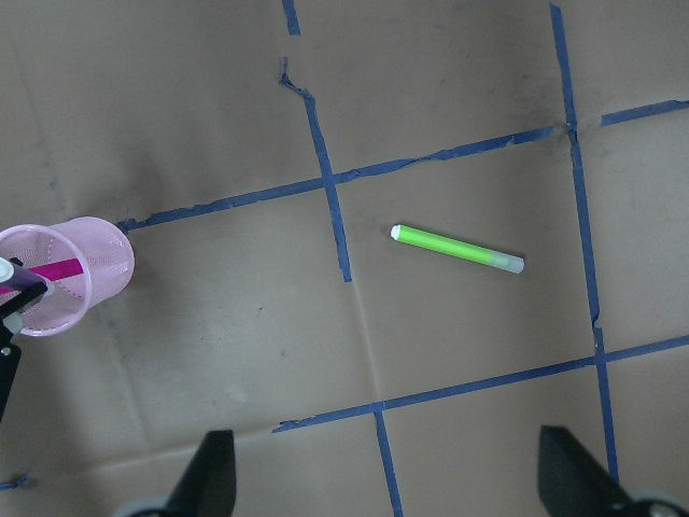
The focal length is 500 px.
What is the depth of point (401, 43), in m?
0.459
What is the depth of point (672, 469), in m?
0.547
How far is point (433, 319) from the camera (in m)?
0.507
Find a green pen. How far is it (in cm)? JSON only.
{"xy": [403, 234], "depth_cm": 47.9}
